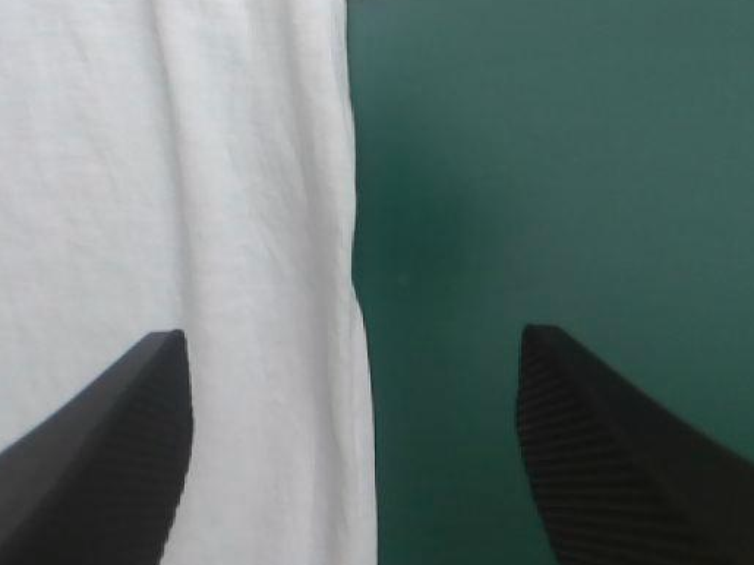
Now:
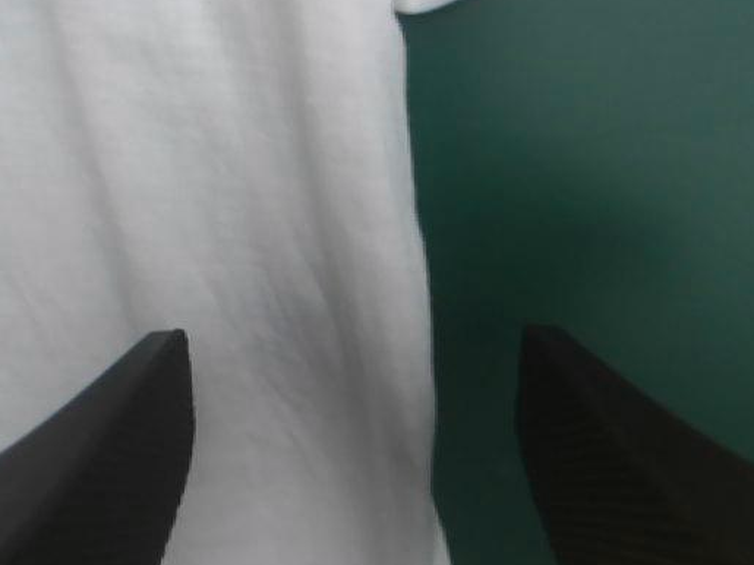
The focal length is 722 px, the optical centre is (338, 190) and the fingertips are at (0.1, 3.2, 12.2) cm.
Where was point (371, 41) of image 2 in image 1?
[327, 7]
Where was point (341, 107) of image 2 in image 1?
[311, 60]
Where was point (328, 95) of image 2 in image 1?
[304, 50]
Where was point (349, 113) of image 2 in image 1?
[315, 65]
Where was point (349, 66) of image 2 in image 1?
[315, 26]
